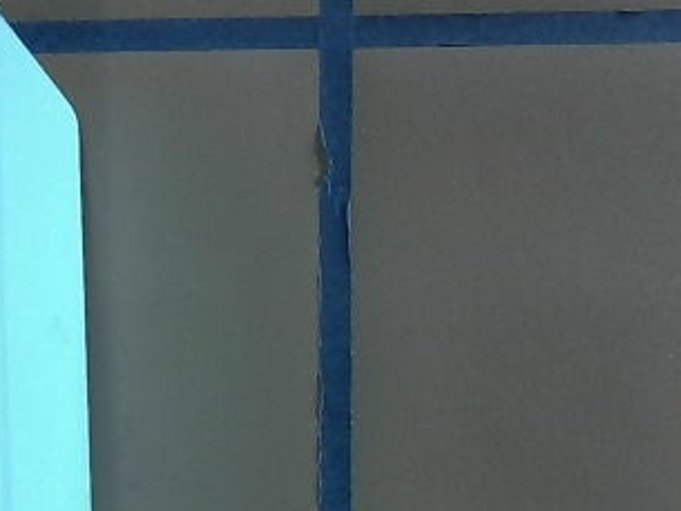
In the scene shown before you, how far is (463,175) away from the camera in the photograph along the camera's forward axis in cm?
31.9

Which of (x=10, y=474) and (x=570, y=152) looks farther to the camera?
(x=570, y=152)

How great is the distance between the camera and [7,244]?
0.24 metres

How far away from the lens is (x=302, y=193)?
1.052 feet

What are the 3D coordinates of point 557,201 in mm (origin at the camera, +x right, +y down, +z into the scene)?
(66, -16, 317)

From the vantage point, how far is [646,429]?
0.31 metres

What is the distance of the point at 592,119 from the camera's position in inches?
12.54

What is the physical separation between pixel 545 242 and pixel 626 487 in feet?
0.26

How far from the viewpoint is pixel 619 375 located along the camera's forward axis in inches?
12.27

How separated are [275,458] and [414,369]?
5.1 cm

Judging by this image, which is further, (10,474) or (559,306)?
(559,306)

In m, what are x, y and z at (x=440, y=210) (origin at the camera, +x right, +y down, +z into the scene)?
(0.031, -0.014, 0.318)

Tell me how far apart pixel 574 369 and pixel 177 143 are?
0.461ft

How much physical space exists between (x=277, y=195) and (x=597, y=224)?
0.322 ft

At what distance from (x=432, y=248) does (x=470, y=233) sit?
0.01 m

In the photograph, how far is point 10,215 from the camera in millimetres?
238

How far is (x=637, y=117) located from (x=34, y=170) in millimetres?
178

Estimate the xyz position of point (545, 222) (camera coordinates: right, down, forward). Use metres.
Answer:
(0.063, -0.010, 0.317)

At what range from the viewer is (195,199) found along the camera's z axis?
32.2 centimetres

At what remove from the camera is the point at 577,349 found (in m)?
0.31
